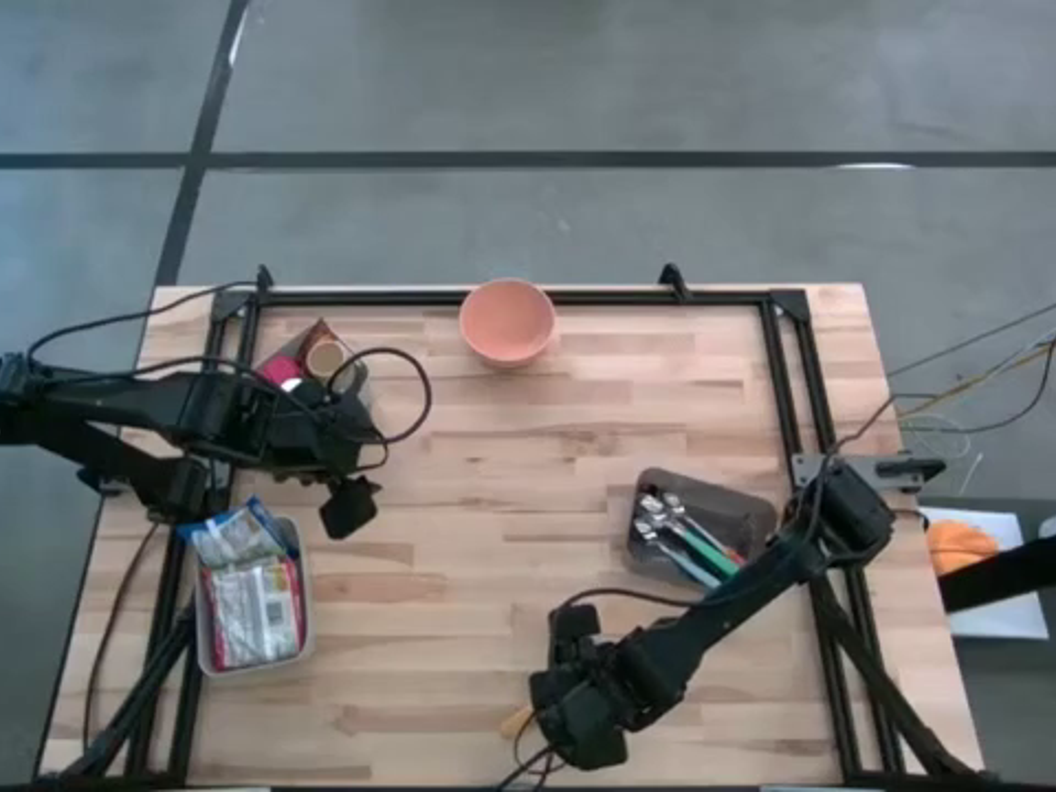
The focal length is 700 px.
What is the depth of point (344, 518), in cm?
75.2
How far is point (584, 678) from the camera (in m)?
0.799
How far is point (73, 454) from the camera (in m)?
0.781
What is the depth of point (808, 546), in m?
0.640
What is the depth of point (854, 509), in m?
0.664
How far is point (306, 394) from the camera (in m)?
0.810
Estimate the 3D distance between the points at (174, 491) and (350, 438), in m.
0.341
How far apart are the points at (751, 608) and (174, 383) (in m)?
0.575
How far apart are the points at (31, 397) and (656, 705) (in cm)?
65.6
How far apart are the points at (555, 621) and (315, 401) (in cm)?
39.5
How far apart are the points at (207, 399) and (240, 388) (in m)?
0.032
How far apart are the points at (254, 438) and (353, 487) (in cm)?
14.1
